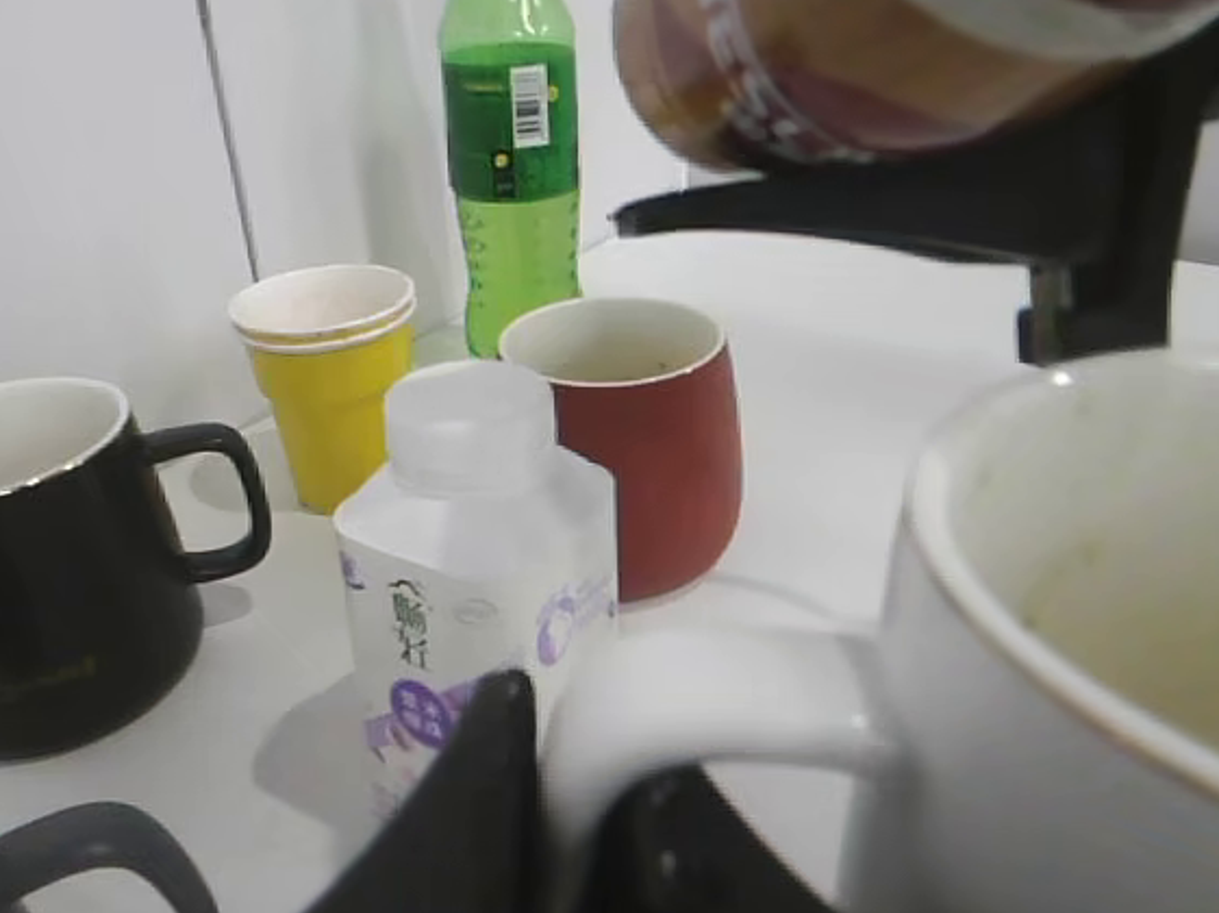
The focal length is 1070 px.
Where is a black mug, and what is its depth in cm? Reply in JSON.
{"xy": [16, 557], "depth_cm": 29.6}
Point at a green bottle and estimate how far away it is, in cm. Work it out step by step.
Position in the image: (505, 146)
Edges: (449, 169), (577, 163)
Span in the image = √((577 - 449)² + (169 - 163)²) = 128 px
Actual span ≈ 5.8 cm
Depth = focal length · actual span / span in the image = 1070 · 5.8 / 128 = 48.5 cm
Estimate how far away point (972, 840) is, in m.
0.078
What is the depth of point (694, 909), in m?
0.073
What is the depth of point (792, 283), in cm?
62.0
